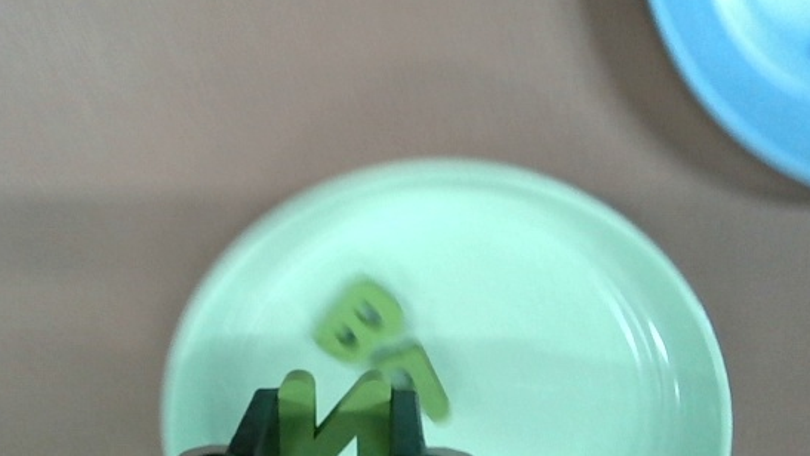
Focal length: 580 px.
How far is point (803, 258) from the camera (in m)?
0.21
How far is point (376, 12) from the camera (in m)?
0.20
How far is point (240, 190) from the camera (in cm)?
21.6
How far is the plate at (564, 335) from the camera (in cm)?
19.5
